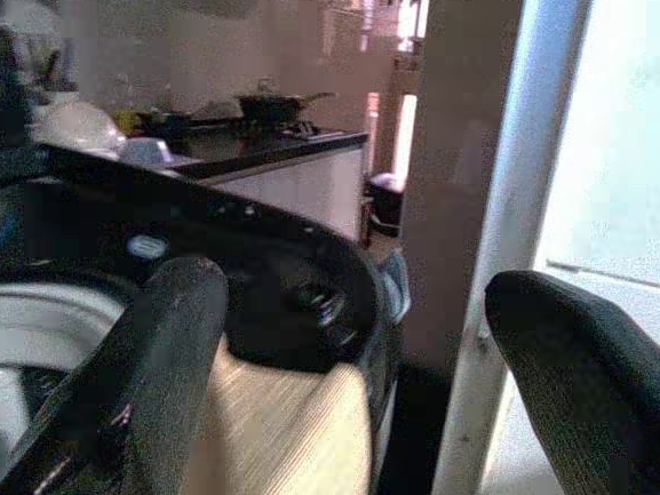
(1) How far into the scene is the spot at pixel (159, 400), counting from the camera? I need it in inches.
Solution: 2.6
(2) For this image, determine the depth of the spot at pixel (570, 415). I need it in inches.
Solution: 2.9
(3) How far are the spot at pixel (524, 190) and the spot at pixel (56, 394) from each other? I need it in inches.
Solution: 13.4
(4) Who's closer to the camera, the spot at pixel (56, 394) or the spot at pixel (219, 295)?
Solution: spot at pixel (56, 394)
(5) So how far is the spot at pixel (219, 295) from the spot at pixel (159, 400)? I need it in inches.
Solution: 1.3
